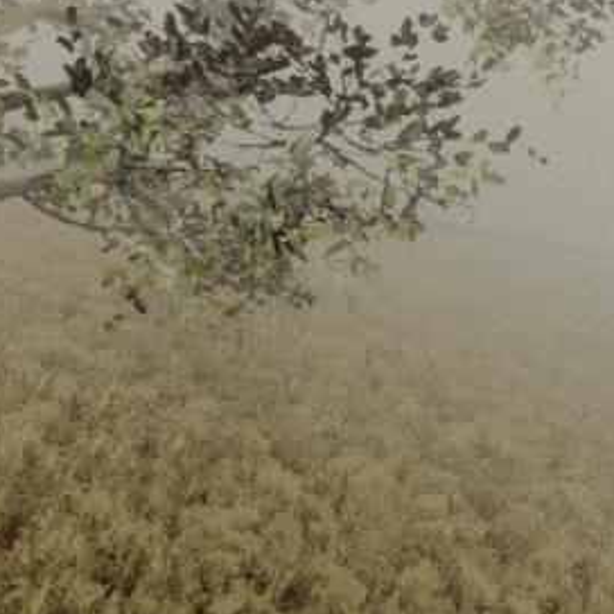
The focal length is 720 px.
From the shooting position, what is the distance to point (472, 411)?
14125 millimetres

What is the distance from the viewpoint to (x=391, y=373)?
1489 cm

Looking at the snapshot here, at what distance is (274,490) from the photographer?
9.75 meters

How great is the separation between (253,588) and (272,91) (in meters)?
5.42

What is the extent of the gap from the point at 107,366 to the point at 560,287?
2762cm

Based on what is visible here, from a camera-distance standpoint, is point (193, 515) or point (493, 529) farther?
point (493, 529)

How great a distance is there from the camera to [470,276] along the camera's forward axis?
2879 centimetres

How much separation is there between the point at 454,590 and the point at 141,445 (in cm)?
438

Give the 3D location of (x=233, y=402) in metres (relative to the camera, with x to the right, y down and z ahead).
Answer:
(-1.07, 1.40, 11.78)

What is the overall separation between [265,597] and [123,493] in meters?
1.82

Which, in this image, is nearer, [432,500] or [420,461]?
[432,500]

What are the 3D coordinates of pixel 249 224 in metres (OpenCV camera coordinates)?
(-0.74, -1.18, 9.95)

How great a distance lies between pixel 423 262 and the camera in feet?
89.3

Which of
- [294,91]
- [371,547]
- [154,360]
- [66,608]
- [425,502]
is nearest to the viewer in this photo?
[294,91]

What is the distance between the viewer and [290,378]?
549 inches

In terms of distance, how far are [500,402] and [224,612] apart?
9.05 meters

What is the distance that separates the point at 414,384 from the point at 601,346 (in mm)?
11269

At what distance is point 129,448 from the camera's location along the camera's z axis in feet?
31.5

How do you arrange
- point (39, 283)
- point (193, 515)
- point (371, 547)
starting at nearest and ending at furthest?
1. point (193, 515)
2. point (371, 547)
3. point (39, 283)

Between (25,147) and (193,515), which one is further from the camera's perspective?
(193,515)

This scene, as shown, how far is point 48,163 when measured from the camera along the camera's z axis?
24398 mm

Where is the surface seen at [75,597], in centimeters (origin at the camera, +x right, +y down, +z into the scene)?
(-199, 249, 712)
